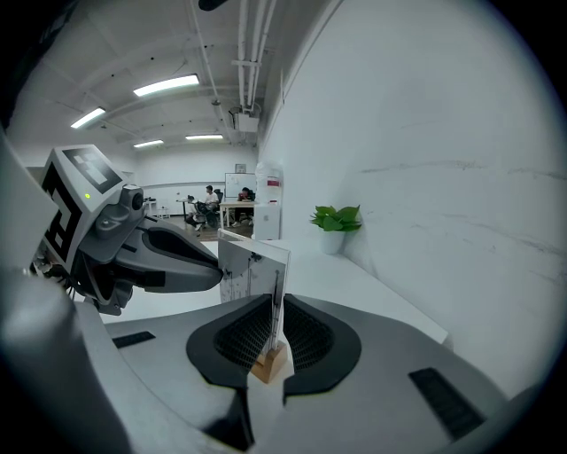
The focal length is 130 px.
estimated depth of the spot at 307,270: 0.4 m.
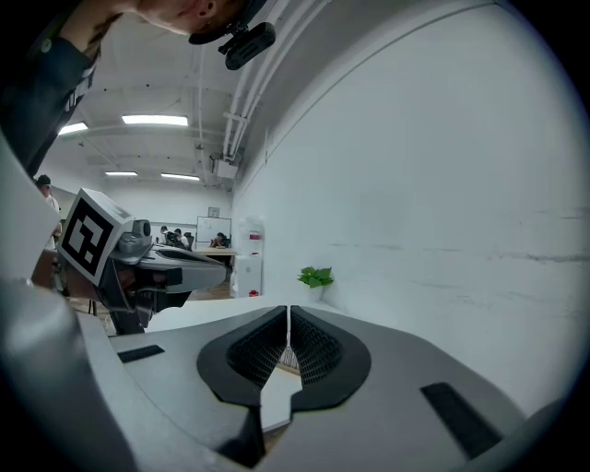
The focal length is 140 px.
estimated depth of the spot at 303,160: 0.9 m.
